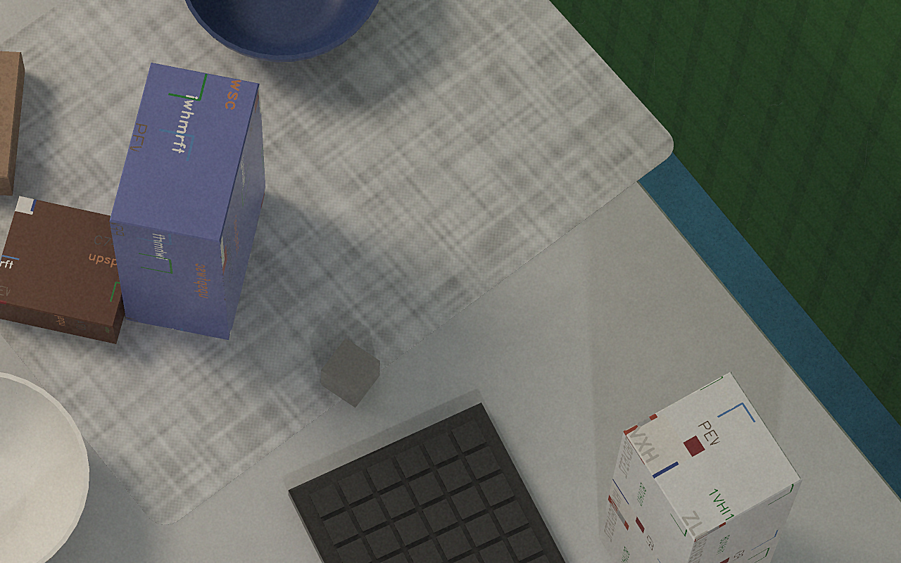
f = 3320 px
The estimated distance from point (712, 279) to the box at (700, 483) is 1 foot.
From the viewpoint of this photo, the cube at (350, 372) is 7 feet away.
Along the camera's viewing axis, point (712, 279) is 7 feet out.
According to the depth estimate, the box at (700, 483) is 6 feet from the camera.
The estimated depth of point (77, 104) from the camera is 7 feet.
